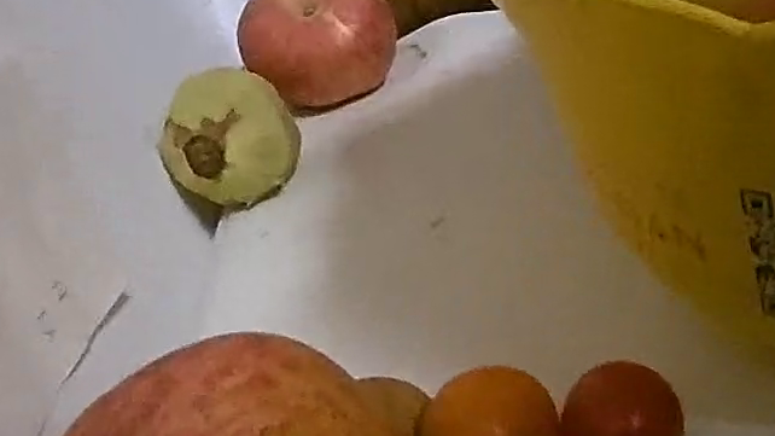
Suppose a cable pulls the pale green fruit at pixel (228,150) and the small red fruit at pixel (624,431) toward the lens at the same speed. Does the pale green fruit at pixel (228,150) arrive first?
no

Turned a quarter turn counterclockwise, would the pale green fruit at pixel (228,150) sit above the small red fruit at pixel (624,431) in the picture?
no

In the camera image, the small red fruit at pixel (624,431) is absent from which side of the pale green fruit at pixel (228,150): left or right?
left

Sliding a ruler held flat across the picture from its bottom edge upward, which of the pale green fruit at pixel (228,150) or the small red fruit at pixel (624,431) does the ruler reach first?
the small red fruit

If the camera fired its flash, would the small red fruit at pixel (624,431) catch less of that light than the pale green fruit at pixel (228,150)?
no

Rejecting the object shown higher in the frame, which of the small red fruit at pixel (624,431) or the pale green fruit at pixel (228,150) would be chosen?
the small red fruit

